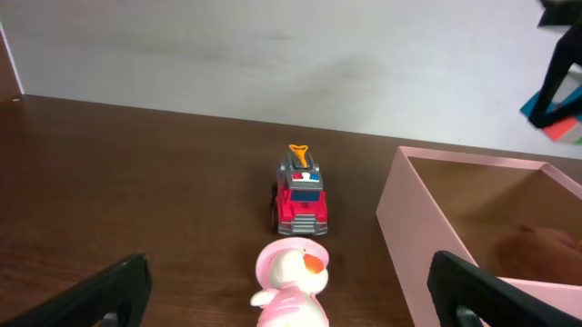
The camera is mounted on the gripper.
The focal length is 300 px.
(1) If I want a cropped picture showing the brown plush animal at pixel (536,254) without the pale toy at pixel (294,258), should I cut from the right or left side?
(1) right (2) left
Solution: (2) left
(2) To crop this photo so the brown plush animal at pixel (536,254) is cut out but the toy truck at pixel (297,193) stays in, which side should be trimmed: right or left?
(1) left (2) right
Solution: (2) right
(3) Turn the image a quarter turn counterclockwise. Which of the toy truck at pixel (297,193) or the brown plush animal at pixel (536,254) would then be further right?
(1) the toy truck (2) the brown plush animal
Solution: (2) the brown plush animal
